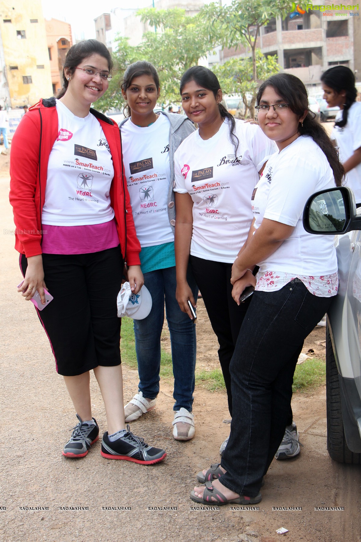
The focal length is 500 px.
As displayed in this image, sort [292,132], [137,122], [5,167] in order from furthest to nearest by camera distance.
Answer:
[5,167], [137,122], [292,132]

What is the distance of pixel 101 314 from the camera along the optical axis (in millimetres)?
2838

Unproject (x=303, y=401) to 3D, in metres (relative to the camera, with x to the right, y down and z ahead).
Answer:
(0.86, 0.92, 3.49)

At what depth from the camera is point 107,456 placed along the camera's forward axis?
2883mm

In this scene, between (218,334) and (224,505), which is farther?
(218,334)

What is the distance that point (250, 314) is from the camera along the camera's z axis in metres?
2.24

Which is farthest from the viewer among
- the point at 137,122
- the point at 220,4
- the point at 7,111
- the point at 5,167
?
the point at 7,111

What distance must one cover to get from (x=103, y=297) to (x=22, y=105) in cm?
3836

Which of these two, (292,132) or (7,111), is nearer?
(292,132)

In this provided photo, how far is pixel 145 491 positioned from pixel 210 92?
213 cm

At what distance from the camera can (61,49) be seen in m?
45.4

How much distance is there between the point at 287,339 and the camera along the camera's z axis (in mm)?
2150

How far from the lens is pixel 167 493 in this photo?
2.54m

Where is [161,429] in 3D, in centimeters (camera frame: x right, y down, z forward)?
(-13, 103, 325)

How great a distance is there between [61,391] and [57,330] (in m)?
1.30

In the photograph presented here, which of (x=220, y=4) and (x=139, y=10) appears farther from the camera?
(x=139, y=10)

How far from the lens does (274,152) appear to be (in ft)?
8.50

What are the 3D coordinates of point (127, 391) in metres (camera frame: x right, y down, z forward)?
(-0.40, 0.92, 3.81)

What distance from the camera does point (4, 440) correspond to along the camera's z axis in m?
3.14

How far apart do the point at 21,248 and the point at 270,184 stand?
1.33 meters

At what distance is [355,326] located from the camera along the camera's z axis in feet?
6.66

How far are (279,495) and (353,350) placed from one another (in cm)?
92

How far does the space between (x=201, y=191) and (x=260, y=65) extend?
7458 millimetres
